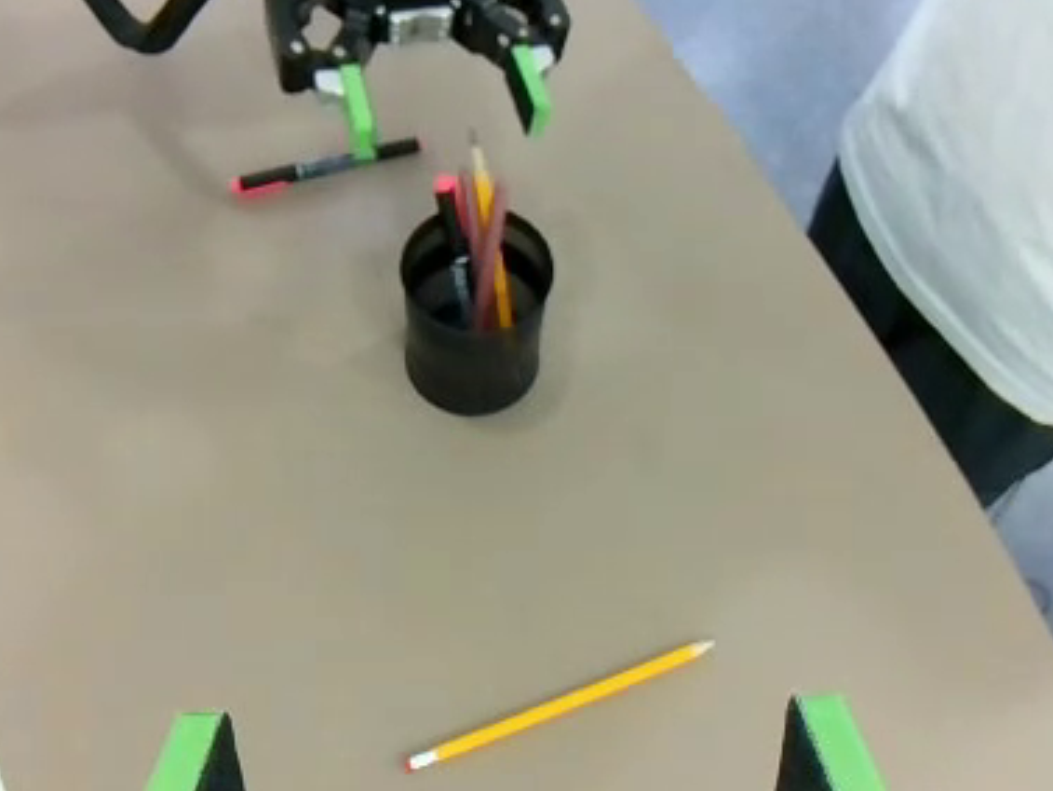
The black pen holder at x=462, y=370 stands 9.2 centimetres high.
